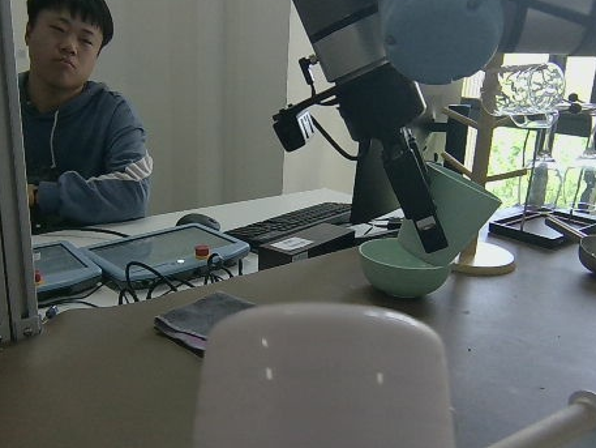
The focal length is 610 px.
**Question:** nearer the camera? the spot at pixel column 428, row 311 or the spot at pixel column 16, row 128
**Answer:** spot at pixel column 16, row 128

**Question:** i need the depth for the spot at pixel column 288, row 256
In centimetres, please. Just the number.
**Answer:** 114.4

**Question:** What depth does the camera see the spot at pixel column 539, row 257 at? In centimetres, please. Just the number.
**Answer:** 106.2

**Question:** How far away from the viewer does the spot at pixel column 539, row 365 sit? In centimetres, please. Just the number.
**Answer:** 69.0

